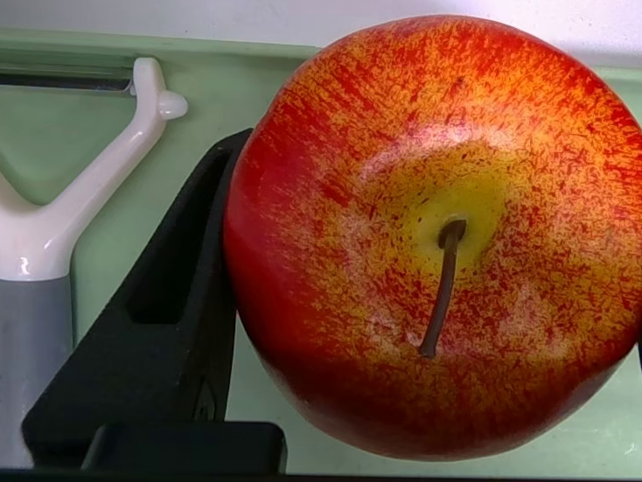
Prompt: What width must the gripper clear to close on the apple? Answer in m. A rough figure will do.
Response: 0.07 meters

Prompt: Compare the depth of the apple and the peeler. Which is farther?
Response: the peeler

Prompt: Distance between the peeler seen at (30, 206) and the apple seen at (443, 232) please
Answer in m. A rough figure will do.
Response: 0.13 meters

